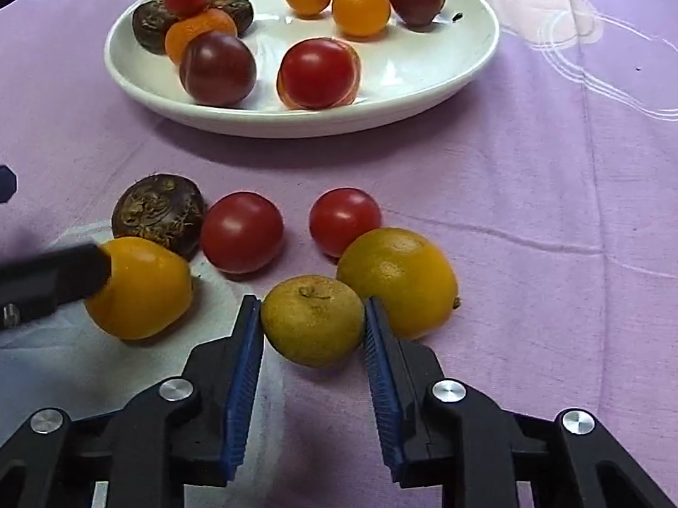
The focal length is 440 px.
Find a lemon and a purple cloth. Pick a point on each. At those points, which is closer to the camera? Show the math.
Lemon: pixel (391, 264), depth ≈ 13.4 cm
Purple cloth: pixel (631, 210), depth ≈ 17.5 cm
Depths: 13.4 < 17.5
Answer: lemon
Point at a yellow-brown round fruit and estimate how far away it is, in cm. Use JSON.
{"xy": [148, 290], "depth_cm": 13.7}
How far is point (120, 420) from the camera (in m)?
0.07
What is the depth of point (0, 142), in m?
0.24
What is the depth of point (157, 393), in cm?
7.6
